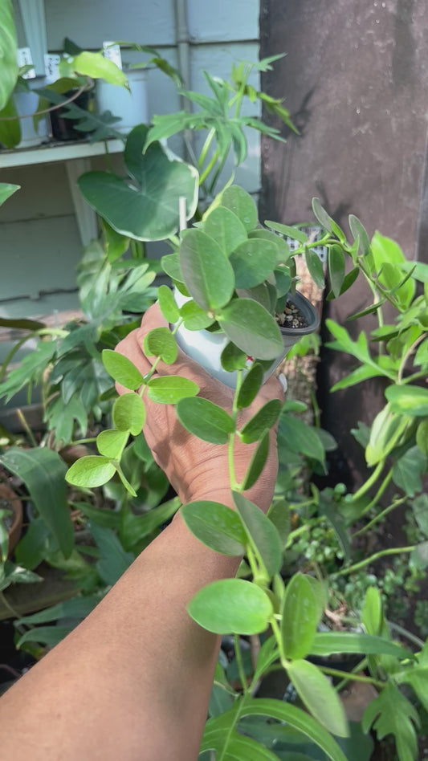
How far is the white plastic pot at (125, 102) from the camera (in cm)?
113.3
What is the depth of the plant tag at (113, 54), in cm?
105.8
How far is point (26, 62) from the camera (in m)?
1.076
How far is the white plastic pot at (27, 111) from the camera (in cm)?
108.8
